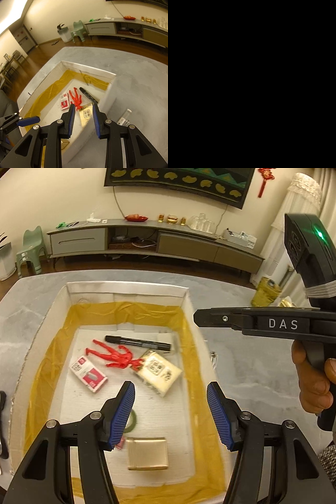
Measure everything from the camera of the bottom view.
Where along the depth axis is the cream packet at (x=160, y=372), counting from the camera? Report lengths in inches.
10.3 inches.
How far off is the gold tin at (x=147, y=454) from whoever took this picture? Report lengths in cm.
15.8 centimeters.
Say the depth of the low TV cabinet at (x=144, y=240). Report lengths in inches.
56.1 inches.
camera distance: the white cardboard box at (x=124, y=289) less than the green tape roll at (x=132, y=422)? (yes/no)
No.
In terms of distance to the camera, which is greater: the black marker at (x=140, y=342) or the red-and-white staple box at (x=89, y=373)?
The black marker.
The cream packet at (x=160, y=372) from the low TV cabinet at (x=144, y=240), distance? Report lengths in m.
1.582 meters.
